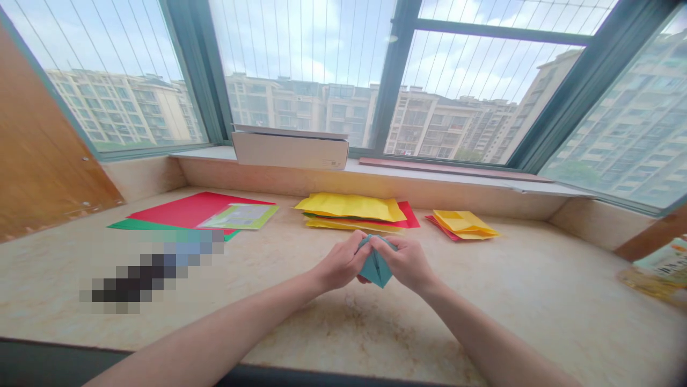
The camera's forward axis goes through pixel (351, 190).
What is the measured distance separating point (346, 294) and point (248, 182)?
0.61 meters

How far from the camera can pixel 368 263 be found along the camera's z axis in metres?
0.29

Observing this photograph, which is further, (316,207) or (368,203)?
(368,203)

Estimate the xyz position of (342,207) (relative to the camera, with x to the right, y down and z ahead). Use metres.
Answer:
(-0.029, 0.069, 0.522)

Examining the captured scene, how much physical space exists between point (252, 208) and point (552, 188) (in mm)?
1069

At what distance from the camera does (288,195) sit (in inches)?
27.35

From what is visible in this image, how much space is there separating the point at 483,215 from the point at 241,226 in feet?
2.77

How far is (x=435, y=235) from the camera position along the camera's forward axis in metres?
0.51

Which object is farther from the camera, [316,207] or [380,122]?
[380,122]

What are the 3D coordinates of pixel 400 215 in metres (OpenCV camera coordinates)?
(0.142, 0.098, 0.501)

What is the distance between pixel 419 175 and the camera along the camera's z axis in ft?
2.15

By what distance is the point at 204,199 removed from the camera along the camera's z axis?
23.30 inches

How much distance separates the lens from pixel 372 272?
28.2 centimetres

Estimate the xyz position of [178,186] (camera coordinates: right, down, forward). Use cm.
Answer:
(-67.4, -2.1, 66.0)

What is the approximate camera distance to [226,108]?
74.8cm

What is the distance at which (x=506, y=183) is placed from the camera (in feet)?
2.10

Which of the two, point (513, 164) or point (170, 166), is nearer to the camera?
point (170, 166)

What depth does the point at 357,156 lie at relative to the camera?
0.82 metres

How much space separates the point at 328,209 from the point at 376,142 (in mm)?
528

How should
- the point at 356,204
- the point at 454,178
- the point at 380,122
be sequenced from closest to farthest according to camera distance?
the point at 356,204 < the point at 454,178 < the point at 380,122

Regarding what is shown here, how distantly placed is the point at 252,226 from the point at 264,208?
0.12 meters

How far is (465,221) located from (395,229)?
28.2cm

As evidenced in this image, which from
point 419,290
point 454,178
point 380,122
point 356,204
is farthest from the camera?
point 380,122
